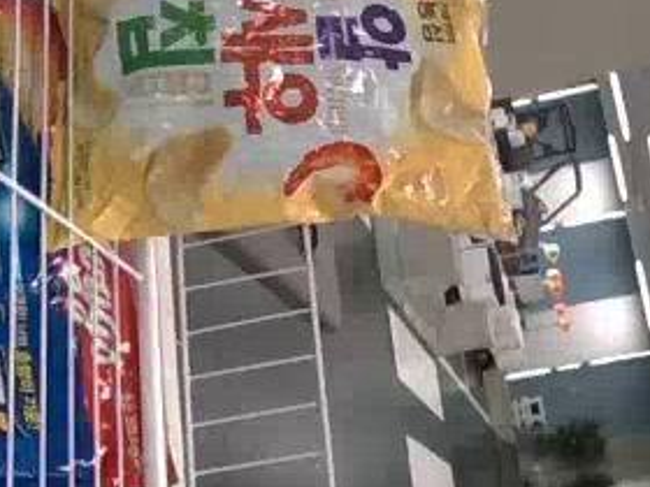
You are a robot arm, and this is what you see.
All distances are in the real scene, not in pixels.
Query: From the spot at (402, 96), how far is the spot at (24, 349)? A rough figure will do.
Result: ~23 cm
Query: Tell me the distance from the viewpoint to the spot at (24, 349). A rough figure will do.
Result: ~46 cm
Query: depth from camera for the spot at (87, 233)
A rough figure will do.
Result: ~48 cm
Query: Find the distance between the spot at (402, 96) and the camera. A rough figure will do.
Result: ~49 cm
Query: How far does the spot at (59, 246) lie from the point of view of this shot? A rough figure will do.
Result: ~47 cm
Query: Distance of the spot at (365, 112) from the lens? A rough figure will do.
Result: ~48 cm
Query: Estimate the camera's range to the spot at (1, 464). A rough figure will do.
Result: ~45 cm
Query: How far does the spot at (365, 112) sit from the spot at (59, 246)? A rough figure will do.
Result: ~17 cm
